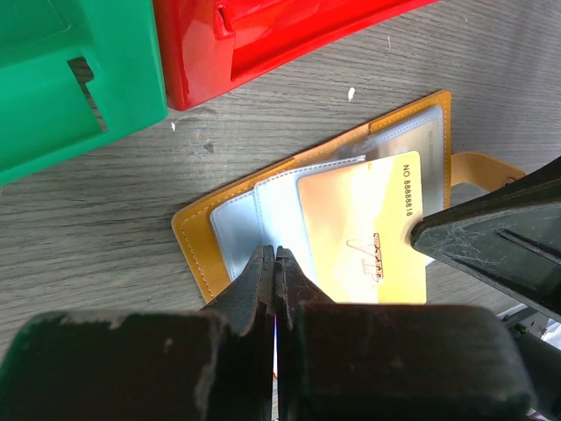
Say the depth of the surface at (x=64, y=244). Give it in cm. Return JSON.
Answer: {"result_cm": 11.3}
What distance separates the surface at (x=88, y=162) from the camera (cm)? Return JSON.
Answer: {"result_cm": 10.9}
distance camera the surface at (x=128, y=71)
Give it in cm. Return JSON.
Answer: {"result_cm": 6.4}
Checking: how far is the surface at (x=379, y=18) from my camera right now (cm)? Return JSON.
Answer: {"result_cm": 10.8}
